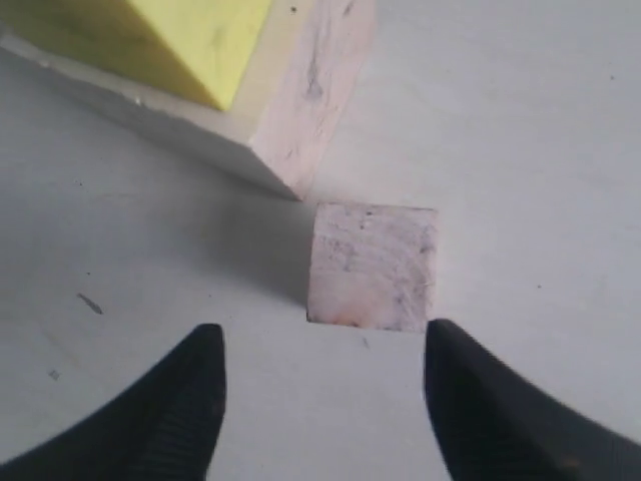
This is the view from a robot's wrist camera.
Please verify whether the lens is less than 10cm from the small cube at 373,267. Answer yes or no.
no
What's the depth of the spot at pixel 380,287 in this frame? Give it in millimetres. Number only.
154
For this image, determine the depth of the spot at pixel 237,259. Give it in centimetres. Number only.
20.3
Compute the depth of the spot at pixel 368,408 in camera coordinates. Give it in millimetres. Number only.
188
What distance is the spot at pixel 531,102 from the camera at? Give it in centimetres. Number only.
19.4
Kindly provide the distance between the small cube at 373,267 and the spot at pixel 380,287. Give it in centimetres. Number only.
0.7
